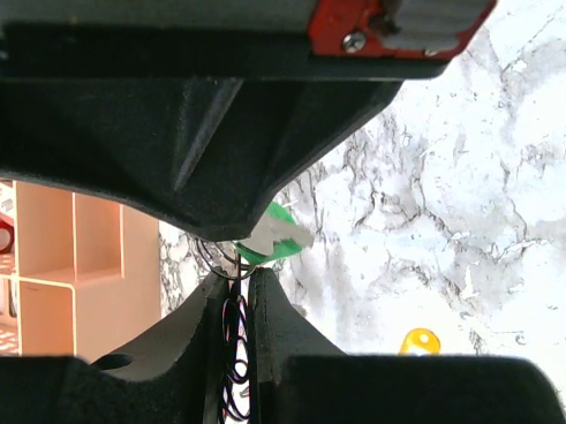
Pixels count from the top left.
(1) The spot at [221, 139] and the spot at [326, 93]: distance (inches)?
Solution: 0.9
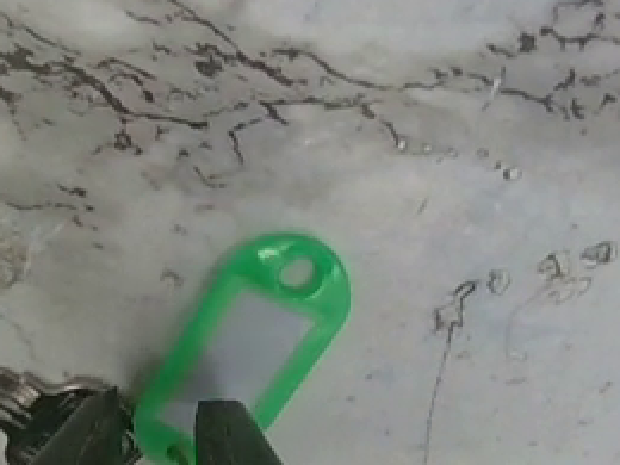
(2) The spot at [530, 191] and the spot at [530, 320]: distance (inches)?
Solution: 0.9
